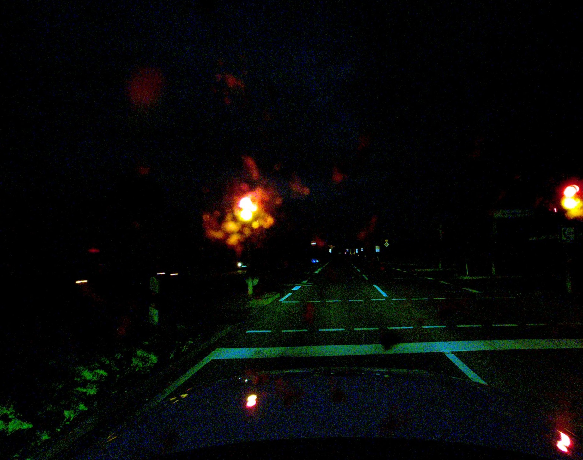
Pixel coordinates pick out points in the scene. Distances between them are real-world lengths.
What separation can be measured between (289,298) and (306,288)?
2975 mm

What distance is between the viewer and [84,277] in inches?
512

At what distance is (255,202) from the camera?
11336 mm

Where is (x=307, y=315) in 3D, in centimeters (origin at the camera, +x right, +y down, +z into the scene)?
(38, 207, 743)

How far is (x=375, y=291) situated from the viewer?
37.1 ft

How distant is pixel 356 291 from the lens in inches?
467

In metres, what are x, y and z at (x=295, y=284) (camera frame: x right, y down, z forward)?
(0.21, 2.72, 15.52)

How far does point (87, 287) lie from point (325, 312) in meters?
9.96

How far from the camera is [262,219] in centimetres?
1131

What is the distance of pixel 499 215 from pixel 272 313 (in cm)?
1515

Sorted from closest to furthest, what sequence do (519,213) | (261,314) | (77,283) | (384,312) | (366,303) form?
1. (384,312)
2. (261,314)
3. (366,303)
4. (77,283)
5. (519,213)

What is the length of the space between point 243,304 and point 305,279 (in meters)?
9.48

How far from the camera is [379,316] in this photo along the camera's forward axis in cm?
688

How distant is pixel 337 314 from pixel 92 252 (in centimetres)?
997

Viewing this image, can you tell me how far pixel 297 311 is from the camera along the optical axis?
26.2 ft

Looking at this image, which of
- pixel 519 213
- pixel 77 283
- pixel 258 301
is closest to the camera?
pixel 258 301

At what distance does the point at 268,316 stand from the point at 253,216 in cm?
461

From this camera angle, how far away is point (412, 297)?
9587 mm

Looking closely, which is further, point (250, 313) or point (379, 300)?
point (379, 300)

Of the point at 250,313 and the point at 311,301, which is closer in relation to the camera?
the point at 250,313

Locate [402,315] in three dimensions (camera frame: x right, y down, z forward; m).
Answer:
(2.61, 1.99, 6.88)

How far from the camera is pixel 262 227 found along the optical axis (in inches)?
445

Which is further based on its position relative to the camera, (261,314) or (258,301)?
(258,301)
